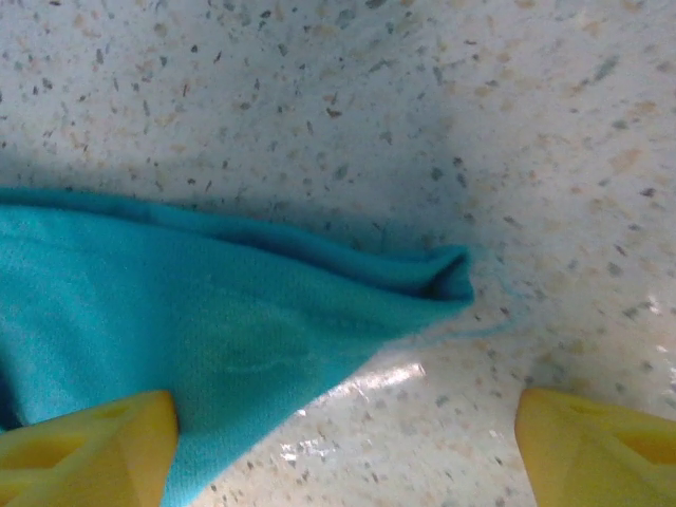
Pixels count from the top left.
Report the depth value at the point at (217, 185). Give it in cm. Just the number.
10.1
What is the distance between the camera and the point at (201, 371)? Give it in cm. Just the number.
9.7
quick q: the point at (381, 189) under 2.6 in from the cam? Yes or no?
No
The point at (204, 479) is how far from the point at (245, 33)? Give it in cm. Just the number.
10.5
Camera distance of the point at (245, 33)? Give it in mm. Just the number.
89
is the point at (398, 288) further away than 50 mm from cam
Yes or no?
Yes
